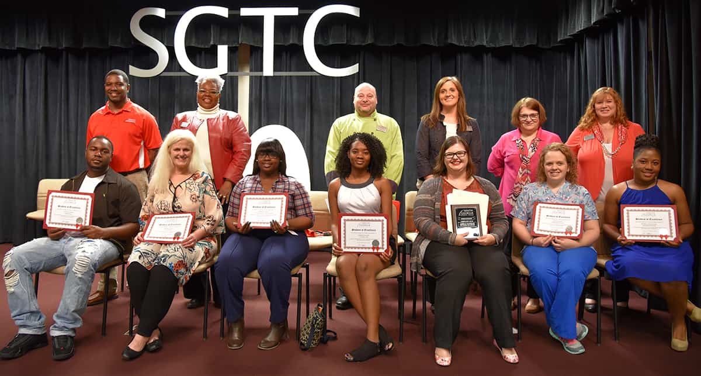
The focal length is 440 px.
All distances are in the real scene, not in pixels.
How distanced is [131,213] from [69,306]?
0.70 metres

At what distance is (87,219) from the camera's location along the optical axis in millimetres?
2895

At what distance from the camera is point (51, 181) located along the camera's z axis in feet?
16.4

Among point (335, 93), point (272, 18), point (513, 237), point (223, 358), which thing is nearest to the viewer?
point (223, 358)

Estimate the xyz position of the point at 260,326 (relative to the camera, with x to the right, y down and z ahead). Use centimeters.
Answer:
(-66, 101, 320)

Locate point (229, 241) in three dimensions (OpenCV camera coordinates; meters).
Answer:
(-0.82, 0.36, 2.96)

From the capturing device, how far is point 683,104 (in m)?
3.38

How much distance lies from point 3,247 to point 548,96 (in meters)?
8.14

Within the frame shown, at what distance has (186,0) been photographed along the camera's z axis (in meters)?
6.05

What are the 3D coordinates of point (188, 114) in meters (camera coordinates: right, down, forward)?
(-1.38, -0.63, 3.73)

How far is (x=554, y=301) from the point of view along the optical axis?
107 inches

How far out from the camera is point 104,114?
12.3 feet

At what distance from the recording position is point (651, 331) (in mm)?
3115

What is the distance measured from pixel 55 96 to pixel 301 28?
12.8 feet

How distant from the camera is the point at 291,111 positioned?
21.2 ft

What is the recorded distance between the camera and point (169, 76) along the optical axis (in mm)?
6527

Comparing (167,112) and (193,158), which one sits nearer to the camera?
(193,158)

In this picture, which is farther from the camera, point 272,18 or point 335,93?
point 335,93

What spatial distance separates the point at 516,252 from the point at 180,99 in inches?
207

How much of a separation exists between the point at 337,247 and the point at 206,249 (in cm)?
91

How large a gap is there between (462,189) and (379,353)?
1175mm

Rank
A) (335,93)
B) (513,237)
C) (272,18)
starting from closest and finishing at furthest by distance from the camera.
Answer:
(513,237), (272,18), (335,93)

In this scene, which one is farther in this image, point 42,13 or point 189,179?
point 42,13
